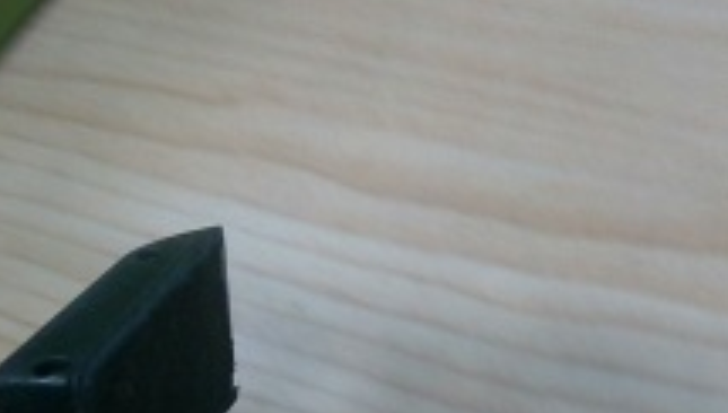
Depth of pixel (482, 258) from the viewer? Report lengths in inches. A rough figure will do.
6 inches.
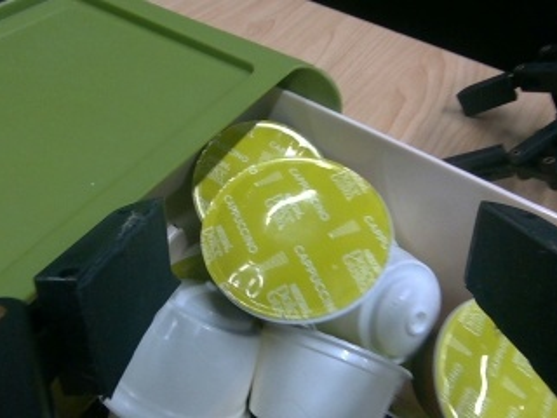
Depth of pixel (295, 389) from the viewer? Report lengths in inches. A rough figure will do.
4 inches.
